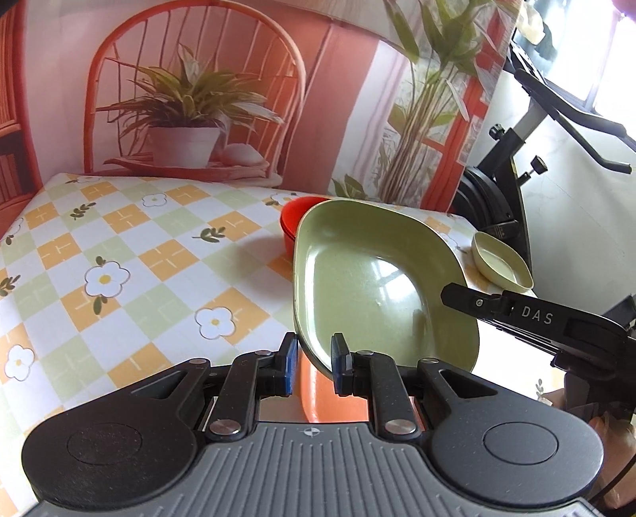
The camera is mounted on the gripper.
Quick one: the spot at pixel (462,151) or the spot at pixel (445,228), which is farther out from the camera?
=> spot at pixel (462,151)
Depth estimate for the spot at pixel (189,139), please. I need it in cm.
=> 50.7
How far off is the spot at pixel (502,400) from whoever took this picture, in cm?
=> 6.2
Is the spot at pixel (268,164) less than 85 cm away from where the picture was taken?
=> yep
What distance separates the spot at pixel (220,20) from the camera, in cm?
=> 34.2
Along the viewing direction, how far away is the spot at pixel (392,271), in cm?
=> 23.6
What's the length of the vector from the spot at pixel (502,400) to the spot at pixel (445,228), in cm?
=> 59.2
